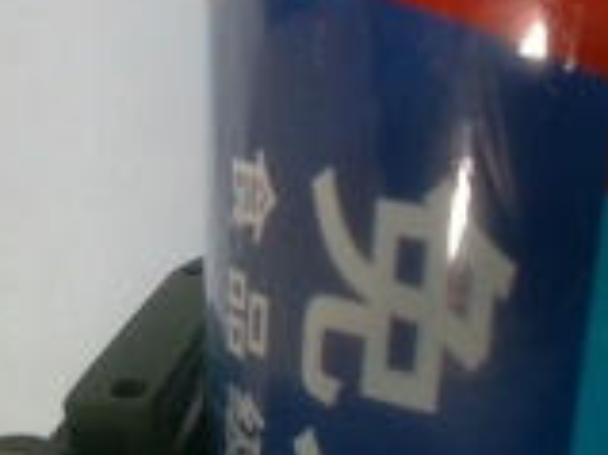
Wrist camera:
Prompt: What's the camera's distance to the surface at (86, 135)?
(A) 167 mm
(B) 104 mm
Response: (A)

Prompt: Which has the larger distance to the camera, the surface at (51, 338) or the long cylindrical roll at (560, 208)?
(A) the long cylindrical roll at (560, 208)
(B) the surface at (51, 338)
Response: (B)

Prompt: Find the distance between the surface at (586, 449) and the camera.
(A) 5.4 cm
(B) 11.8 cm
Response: (A)

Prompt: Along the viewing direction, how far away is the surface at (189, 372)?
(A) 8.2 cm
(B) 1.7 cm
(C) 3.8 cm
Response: (A)

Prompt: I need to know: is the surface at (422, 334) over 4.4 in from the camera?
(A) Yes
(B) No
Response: (B)

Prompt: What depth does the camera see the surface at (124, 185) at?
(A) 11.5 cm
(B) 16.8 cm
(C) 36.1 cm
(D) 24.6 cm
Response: (B)

